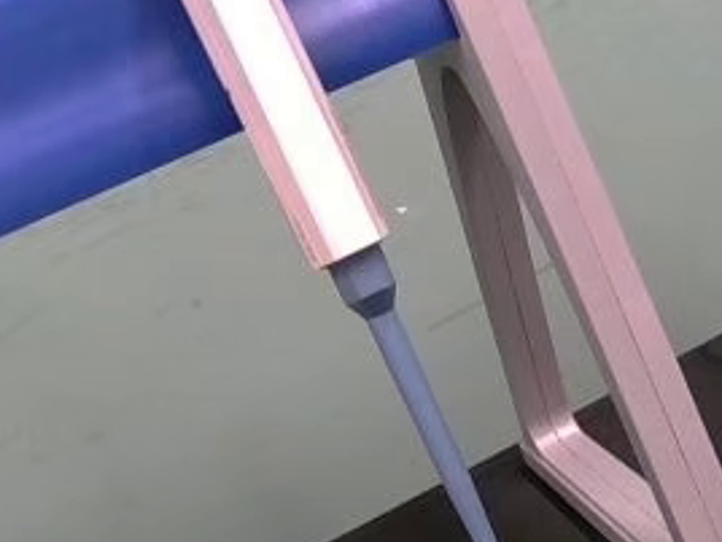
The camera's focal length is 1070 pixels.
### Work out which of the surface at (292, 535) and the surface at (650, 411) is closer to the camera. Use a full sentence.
Of the surface at (292, 535) and the surface at (650, 411), the camera is closer to the surface at (650, 411).

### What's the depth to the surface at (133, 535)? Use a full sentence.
The range from the camera to the surface at (133, 535) is 708 mm.

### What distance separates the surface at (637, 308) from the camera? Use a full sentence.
Measured from the camera, the surface at (637, 308) is 300 mm away.

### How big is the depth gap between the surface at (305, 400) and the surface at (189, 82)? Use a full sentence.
The depth of the surface at (305, 400) minus the depth of the surface at (189, 82) comes out to 416 mm.

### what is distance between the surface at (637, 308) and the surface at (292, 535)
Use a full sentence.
A string stretched from the surface at (637, 308) to the surface at (292, 535) would measure 488 mm.

